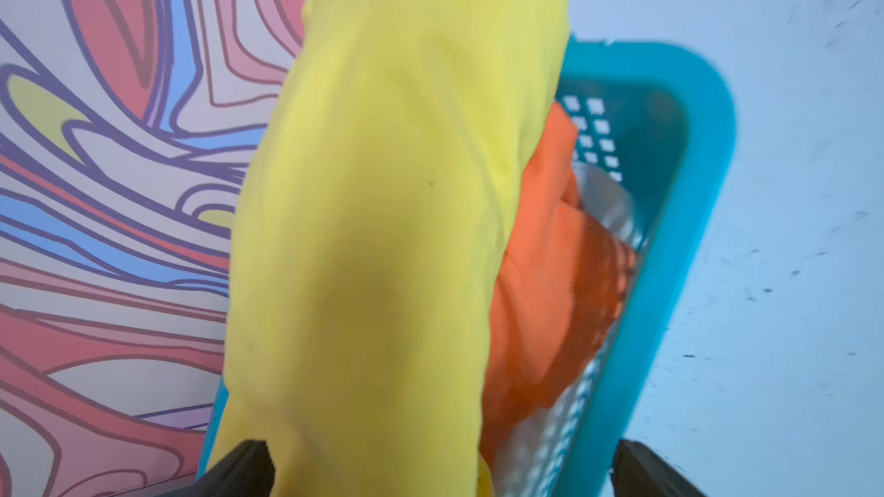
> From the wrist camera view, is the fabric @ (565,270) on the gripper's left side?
No.
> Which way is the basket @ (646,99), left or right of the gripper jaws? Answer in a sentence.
To bring the tool in line with the basket @ (646,99), nudge it right.
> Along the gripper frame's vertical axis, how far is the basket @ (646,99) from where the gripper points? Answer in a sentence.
The gripper's vertical error to the basket @ (646,99), expressed in its own frame, is 7.5cm up.
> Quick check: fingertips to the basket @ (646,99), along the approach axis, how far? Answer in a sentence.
Along where the gripper points, the separation between its tips and the basket @ (646,99) is 8.1cm.
